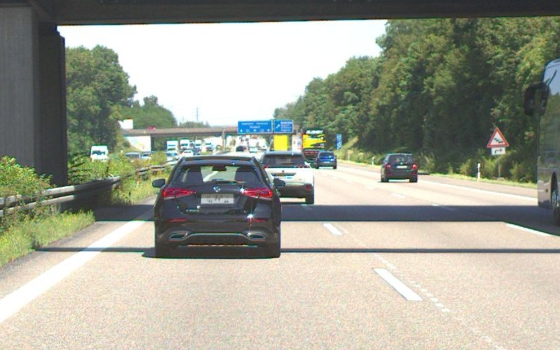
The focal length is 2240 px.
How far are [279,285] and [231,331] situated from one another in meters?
6.37

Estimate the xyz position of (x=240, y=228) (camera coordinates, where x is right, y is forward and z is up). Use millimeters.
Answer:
(-516, 29056, -690)

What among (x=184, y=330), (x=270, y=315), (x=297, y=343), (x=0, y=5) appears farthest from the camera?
(x=0, y=5)

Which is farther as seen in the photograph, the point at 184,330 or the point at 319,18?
the point at 319,18

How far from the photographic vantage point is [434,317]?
2008 cm

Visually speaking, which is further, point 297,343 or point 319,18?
point 319,18

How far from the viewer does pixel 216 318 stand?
19915 mm

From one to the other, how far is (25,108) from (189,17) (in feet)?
30.0

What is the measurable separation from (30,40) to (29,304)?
27.6m

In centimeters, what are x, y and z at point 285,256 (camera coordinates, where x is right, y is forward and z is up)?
(7, 2983, -109)

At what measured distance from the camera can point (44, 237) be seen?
107 feet

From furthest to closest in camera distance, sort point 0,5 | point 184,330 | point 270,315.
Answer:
point 0,5 > point 270,315 > point 184,330

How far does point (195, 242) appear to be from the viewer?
29245 millimetres

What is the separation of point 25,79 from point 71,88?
7941 millimetres

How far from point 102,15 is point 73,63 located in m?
1.41

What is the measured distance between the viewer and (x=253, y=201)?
29130 millimetres

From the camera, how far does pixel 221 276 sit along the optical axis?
26.6 m

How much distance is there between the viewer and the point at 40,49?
159 ft

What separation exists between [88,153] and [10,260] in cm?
3256

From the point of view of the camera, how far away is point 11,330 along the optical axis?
1879 centimetres

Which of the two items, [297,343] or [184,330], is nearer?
[297,343]

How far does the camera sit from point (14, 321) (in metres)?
19.5

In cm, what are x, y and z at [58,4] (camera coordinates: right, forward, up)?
(-521, 5267, 399)
